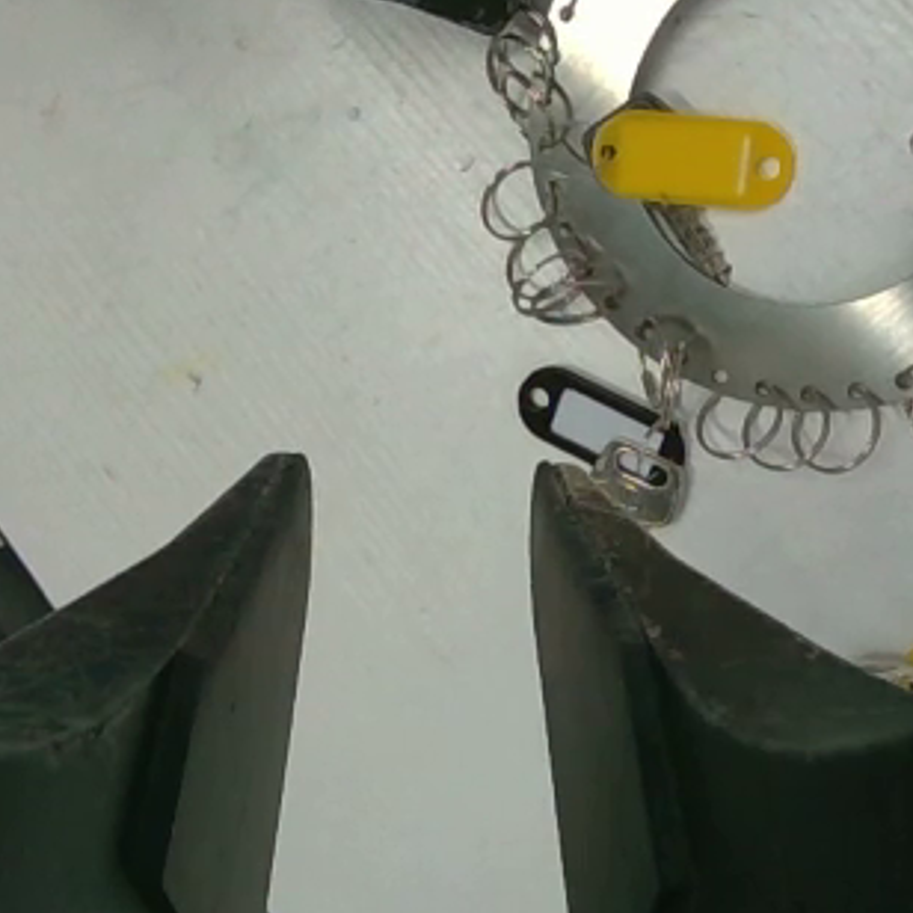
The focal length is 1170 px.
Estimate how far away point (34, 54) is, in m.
0.385
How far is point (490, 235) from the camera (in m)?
0.325
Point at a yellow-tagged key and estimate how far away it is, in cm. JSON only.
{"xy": [656, 155], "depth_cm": 29.1}
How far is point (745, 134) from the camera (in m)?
0.288
